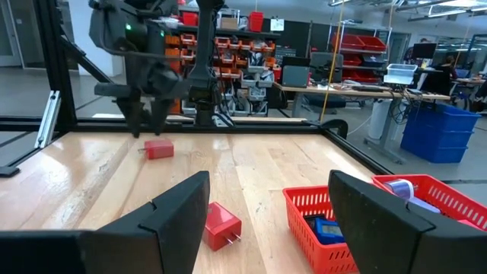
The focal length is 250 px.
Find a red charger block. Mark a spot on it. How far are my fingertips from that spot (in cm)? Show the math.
Where the fingertips would meet: pixel (268, 179), depth ≈ 10.9 cm
Red charger block: pixel (157, 148), depth ≈ 54.0 cm
Ahead = object depth - fingertip depth = 54.0 - 10.9 = 43.1 cm
Right of the fingertips ≈ -20.2 cm
Down from the fingertips ≈ 0.4 cm
Distance = sqrt(ahead^2 + right^2 + down^2) = sqrt(43.1^2 + (-20.2)^2 + 0.4^2) = 47.6 cm
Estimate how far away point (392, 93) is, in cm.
242.6
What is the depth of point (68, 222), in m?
0.338
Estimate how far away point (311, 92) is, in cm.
227.3
